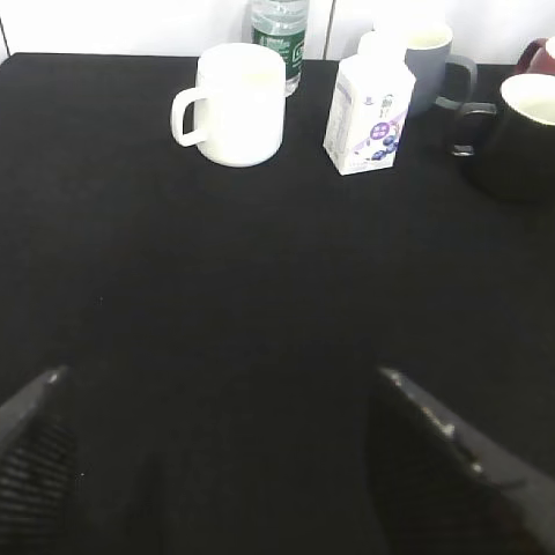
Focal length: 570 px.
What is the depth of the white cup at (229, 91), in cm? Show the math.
Actual size ≈ 11.3 cm
Edges: (223, 164), (233, 43)
Size in pixels = √((233 - 223)² + (164 - 43)²) = 121 px
Distance = focal length · actual size / size in pixels = 570 · 11.3 / 121 = 53.2 cm
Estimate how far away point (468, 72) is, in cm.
57.4
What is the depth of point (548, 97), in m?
0.527
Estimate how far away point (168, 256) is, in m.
0.472
